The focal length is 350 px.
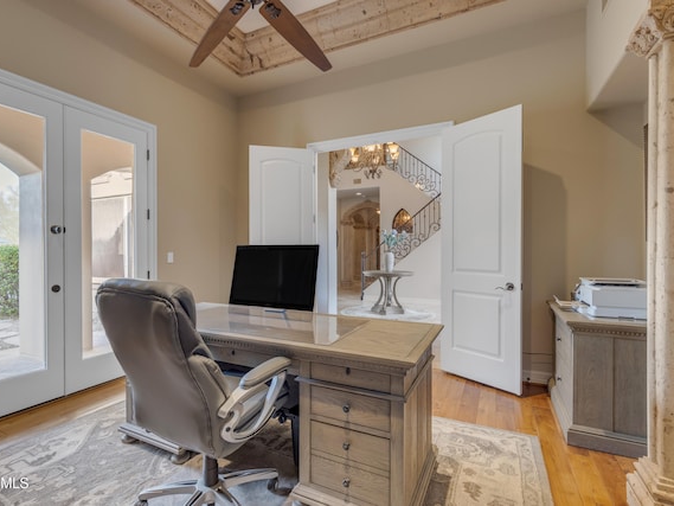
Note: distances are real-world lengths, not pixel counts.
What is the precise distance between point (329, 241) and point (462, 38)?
265 cm

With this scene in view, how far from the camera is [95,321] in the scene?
118 inches

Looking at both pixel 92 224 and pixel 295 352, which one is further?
pixel 92 224

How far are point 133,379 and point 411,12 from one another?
358 centimetres

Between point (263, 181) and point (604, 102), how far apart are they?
3213mm

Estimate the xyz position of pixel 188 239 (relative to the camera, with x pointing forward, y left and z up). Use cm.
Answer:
(400, 172, 15)

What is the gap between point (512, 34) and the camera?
328cm

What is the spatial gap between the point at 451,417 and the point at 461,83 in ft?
9.88

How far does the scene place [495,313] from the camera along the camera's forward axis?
309 centimetres

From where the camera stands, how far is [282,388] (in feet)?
5.73

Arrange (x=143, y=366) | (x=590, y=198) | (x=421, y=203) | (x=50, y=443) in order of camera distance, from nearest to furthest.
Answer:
(x=143, y=366), (x=50, y=443), (x=590, y=198), (x=421, y=203)

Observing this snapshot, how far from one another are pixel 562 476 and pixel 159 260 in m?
3.68

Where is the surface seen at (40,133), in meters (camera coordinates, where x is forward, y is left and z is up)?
(2.66, 2.31, 0.93)

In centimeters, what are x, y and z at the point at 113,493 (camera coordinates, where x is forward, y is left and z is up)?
(169, 110, -118)

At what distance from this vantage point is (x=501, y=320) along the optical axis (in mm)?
3041

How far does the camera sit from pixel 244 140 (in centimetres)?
466

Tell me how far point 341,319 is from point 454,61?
9.49 ft

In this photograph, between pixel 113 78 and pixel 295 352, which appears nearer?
pixel 295 352

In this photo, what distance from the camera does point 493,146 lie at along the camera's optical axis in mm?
3088

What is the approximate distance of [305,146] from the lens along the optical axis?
14.0 ft

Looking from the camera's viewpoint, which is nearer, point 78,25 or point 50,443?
point 50,443

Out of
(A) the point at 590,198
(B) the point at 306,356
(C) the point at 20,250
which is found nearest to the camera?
(B) the point at 306,356

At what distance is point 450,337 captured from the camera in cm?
342
